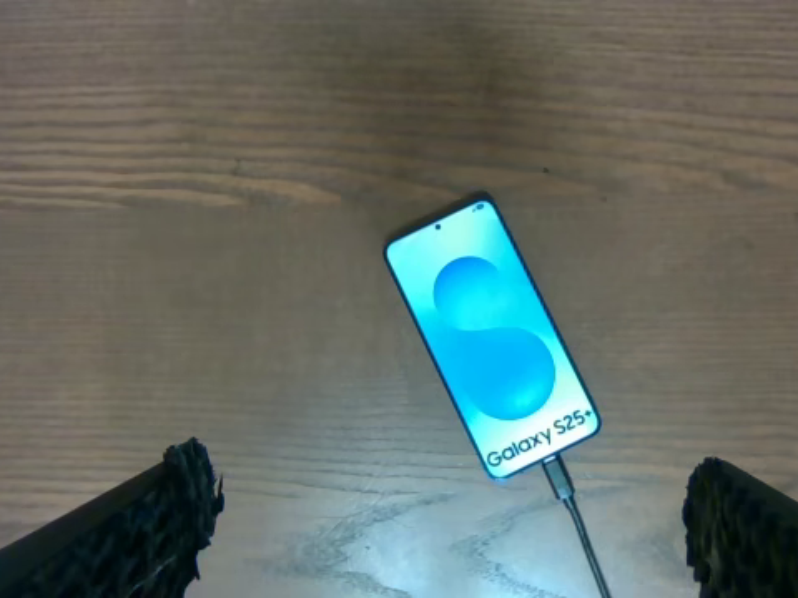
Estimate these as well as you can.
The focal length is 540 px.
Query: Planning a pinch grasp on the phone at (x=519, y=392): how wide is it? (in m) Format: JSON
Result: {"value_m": 0.074}
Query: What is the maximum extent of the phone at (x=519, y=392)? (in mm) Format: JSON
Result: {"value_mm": 159}
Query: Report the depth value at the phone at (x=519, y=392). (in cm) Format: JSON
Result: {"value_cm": 32.1}
